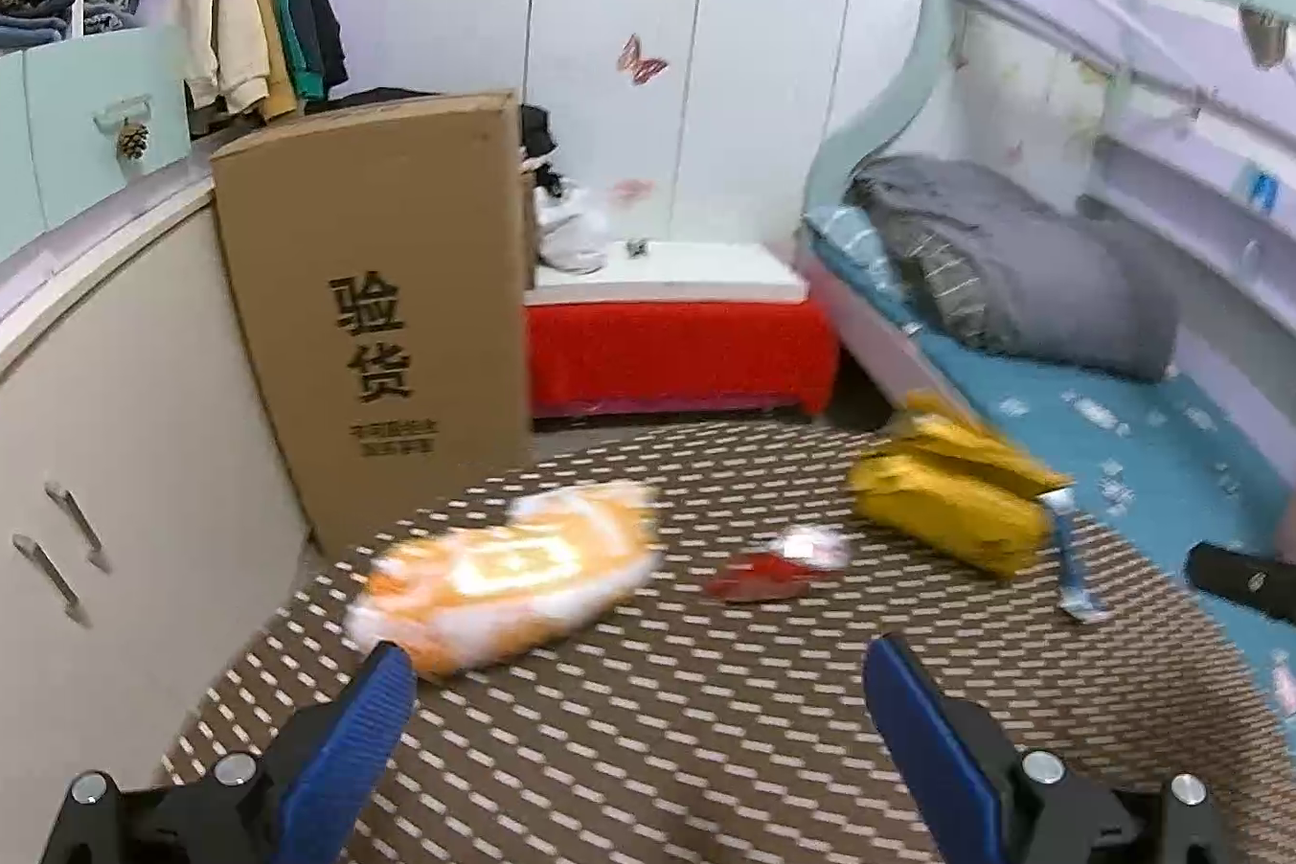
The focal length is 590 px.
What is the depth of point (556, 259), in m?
1.27
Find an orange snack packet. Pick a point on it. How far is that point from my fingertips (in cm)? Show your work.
Where the fingertips would meet: at (634, 635), depth: about 13.1 cm
Orange snack packet: at (507, 575), depth: about 18.8 cm
Forward = object depth - fingertip depth = 18.8 - 13.1 = 5.7 cm
Right of the fingertips: about -4.2 cm
Down from the fingertips: about -0.4 cm
Total distance = sqrt(forward^2 + right^2 + down^2) = sqrt(5.7^2 + (-4.2)^2 + (-0.4)^2) = 7.1 cm
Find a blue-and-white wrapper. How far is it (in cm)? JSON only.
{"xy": [1074, 569], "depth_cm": 24.1}
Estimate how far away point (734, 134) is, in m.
1.33
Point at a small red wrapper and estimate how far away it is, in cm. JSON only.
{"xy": [771, 564], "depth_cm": 21.9}
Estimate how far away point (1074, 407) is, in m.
0.97
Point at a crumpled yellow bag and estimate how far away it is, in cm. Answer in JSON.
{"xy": [947, 488], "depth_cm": 23.6}
